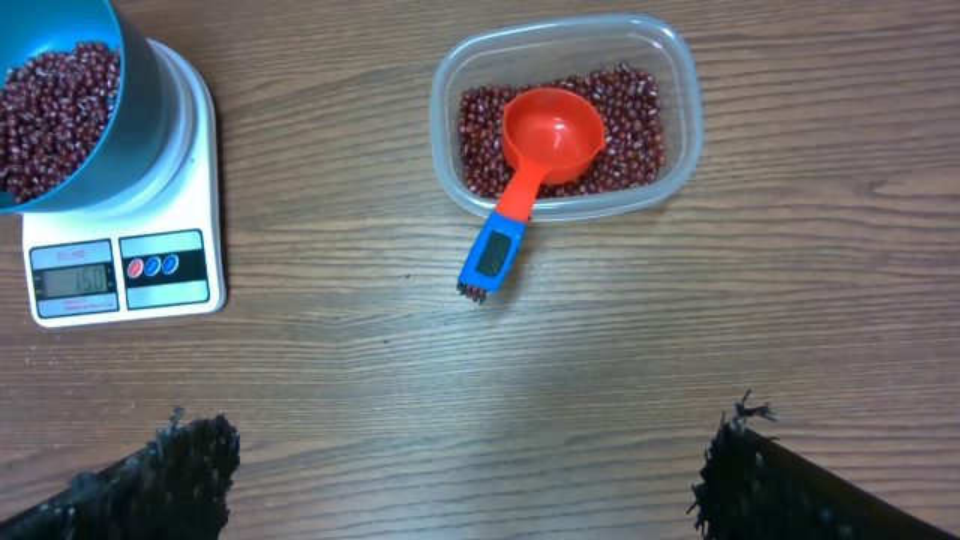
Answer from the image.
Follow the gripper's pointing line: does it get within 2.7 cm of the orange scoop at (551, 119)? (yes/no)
No.
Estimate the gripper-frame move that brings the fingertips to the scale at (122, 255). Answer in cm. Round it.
27 cm left, 7 cm down, 26 cm forward.
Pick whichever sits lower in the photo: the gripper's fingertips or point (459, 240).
The gripper's fingertips.
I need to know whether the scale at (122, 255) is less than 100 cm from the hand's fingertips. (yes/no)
Yes.
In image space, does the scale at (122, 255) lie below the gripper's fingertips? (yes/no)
No.
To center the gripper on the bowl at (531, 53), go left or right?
Right.
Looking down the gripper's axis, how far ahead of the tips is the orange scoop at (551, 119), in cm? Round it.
About 27 cm.
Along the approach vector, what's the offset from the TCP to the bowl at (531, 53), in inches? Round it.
About 11 in.
